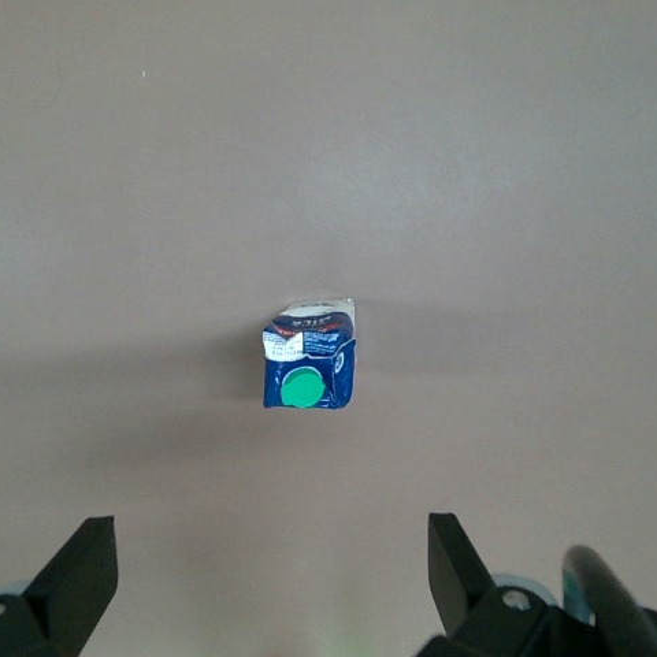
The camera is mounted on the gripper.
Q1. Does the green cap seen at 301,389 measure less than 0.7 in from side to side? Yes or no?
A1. No.

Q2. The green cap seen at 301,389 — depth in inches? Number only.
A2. 16.5

